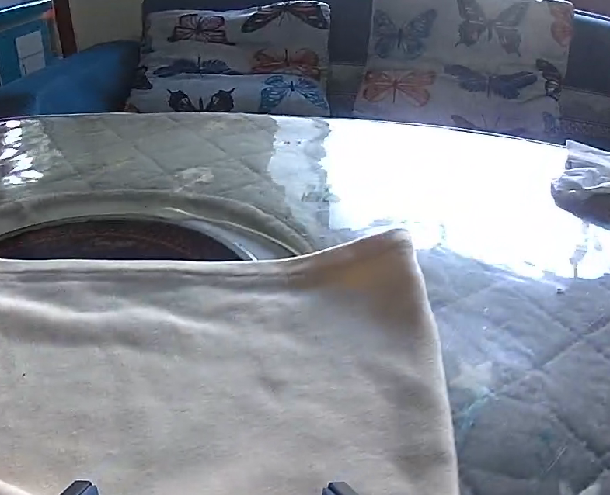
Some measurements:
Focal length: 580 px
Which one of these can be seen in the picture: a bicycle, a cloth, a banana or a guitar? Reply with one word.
Cloth
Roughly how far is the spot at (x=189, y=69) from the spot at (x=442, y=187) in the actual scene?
150.0cm
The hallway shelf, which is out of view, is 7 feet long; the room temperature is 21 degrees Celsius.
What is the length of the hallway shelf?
7 feet
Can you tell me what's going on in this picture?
A beige cloth lies on a glossy table with a quilted pattern showing on it, with butterfly-patterned cushions in the background and two dark gripper tips at the bottom edge.
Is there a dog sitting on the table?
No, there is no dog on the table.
